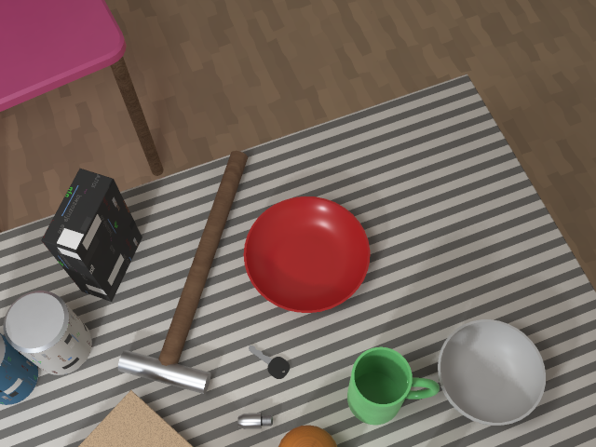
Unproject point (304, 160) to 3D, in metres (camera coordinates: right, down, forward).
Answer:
(0.010, -0.088, 1.067)

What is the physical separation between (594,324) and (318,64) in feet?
3.675

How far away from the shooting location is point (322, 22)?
1951 mm

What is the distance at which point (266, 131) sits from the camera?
1.815 m

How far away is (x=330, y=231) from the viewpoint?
3.326 feet

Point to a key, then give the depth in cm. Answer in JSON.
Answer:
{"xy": [273, 363], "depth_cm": 94.2}

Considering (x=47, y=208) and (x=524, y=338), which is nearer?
(x=524, y=338)

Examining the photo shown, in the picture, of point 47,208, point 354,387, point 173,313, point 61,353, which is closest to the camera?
point 354,387

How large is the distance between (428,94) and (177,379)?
54.2cm

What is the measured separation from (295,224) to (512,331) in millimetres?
309

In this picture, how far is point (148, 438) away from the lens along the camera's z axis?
861 millimetres

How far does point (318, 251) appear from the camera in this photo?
1.004m

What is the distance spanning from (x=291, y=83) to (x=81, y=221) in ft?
3.627

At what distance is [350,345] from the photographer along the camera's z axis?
0.954m

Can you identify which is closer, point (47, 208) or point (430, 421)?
point (430, 421)

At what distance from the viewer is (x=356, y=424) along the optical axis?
2.995ft

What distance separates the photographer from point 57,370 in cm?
91.8

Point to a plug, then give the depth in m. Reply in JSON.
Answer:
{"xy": [254, 421], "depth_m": 0.898}

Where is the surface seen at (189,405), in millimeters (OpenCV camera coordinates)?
(-132, 222, 925)
